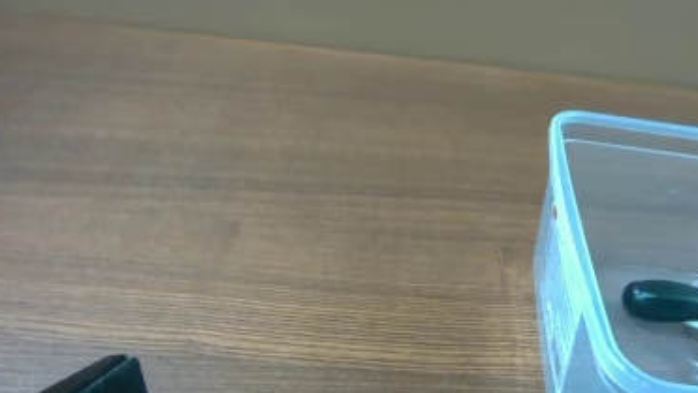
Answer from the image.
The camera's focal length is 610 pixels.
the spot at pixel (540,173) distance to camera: 444 millimetres
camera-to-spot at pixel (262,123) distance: 481 millimetres
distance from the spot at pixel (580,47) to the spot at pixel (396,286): 366 millimetres
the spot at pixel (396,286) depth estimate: 346 millimetres
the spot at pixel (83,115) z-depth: 473 millimetres
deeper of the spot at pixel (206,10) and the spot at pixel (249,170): The spot at pixel (206,10)
